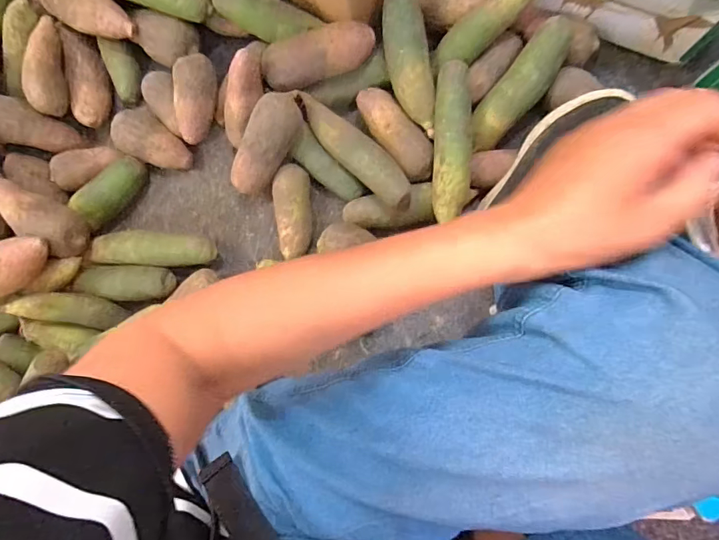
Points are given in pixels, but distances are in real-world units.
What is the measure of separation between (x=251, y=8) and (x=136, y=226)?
38.6cm

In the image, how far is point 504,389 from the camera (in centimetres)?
22.8

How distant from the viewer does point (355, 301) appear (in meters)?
0.246

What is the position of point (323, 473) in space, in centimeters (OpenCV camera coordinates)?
(-2.2, 12.6, 27.3)

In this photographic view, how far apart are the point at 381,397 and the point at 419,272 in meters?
0.090

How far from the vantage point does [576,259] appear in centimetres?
22.9

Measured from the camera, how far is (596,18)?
603mm

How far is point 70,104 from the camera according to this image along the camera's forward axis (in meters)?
0.700

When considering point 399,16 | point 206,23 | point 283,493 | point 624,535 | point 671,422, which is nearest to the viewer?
point 671,422

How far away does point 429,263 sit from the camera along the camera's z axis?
0.245 meters

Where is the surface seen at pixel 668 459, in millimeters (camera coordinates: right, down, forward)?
(133, 81, 190)

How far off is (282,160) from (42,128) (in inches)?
15.37

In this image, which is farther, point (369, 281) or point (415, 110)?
point (415, 110)

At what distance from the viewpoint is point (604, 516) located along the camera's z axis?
0.216 m

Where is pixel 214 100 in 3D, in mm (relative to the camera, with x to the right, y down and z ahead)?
(-222, -259, 684)

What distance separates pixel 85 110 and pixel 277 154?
0.344 metres

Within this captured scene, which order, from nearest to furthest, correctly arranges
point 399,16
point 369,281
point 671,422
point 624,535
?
point 671,422
point 369,281
point 624,535
point 399,16

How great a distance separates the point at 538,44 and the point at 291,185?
37.2cm

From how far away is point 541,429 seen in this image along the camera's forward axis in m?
0.212

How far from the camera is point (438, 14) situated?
2.016 ft

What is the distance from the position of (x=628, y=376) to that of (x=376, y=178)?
45.8 centimetres

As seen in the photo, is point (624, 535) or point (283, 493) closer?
point (283, 493)
